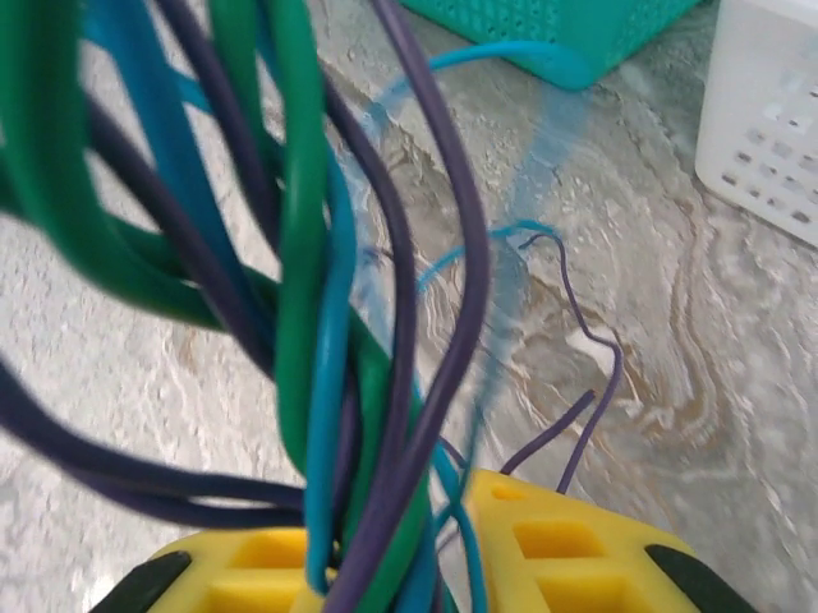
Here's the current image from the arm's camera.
### Would a gripper starting at the left edge of the image have less or more risk of hitting the teal basket seen at (592, 35) than one at the right edge?
less

### Between the white basket seen at (757, 153) and the image centre, which has the smaller pixel x-coordinate, the centre or the object?
the centre

### Which side of the photo is the teal basket seen at (592, 35) not on, left or right?
left

